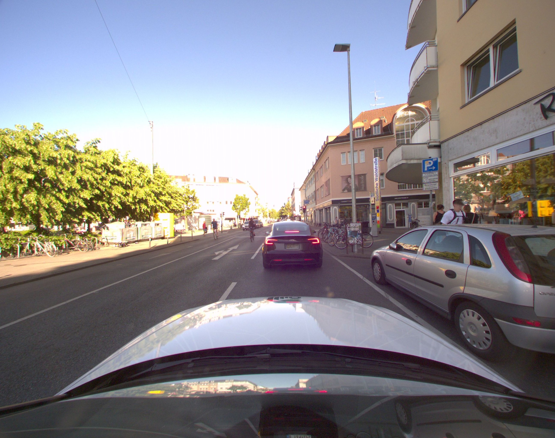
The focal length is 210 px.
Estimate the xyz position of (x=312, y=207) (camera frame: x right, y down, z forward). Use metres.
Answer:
(6.65, -2.21, 44.88)

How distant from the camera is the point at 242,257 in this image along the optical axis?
27.3ft

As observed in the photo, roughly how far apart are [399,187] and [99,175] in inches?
1106

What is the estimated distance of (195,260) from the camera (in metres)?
8.25

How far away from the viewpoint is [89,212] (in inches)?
507

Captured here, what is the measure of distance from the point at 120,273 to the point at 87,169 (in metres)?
10.4

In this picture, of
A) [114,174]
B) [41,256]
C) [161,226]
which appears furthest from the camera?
[161,226]

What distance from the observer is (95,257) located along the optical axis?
33.2ft

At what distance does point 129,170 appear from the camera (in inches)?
635

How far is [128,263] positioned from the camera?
8667 mm

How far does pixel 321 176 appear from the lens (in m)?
34.4

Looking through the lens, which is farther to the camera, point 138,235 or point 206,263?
point 138,235

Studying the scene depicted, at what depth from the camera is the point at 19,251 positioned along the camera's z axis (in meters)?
10.1

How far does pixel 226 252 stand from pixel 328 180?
22.3 metres

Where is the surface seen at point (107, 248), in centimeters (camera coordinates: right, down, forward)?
(-1099, 192, 1315)

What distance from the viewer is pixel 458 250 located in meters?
2.63

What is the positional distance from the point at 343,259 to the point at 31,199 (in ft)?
47.5

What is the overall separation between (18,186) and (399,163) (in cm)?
1735

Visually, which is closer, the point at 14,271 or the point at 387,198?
the point at 14,271

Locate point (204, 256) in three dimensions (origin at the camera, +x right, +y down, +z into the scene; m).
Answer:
(-3.34, 1.67, 8.99)

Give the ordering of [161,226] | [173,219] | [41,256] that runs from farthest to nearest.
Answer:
[173,219], [161,226], [41,256]

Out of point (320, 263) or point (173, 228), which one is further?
point (173, 228)

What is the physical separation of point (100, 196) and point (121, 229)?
249 cm
